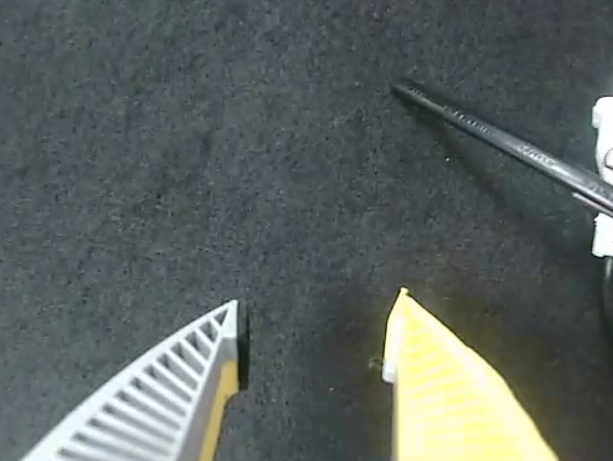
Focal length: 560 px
Q1. Depth order question: does point (504, 329) come after point (183, 36) going away from the camera?
A1. no

Q2. Depth order question: does point (73, 100) come after point (527, 339) going away from the camera?
A2. yes

Q3. Find the distance between point (5, 172) and the camera. Report lengths in cm. A rough figure will do. Leave out the unit.
A3. 17

